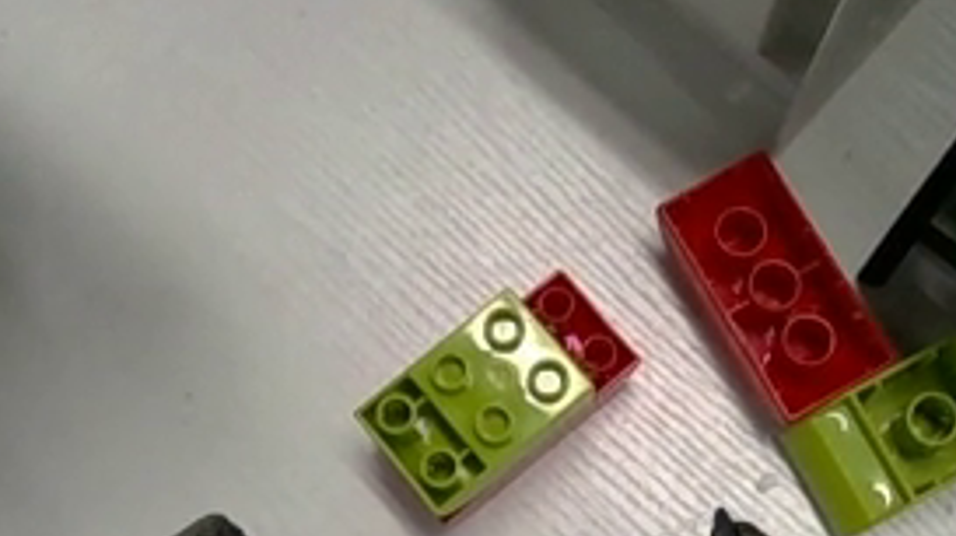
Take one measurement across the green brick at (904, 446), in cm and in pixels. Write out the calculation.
Actual span ≈ 2.9 cm
Opposite edges: (872, 387), (930, 492)
Span in the image = √((930 − 872)² + (492 − 387)²) = 120 px
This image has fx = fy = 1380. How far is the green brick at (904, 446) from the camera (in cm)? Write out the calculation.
Distance = focal length × actual span ÷ span in the image = 1380 × 2.9 ÷ 120 = 33.4 cm
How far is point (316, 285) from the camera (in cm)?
36.5
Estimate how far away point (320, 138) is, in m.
0.374
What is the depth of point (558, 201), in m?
0.369
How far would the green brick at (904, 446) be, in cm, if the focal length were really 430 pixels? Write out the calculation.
Distance = focal length × actual span ÷ span in the image = 430 × 2.9 ÷ 120 = 10.4 cm
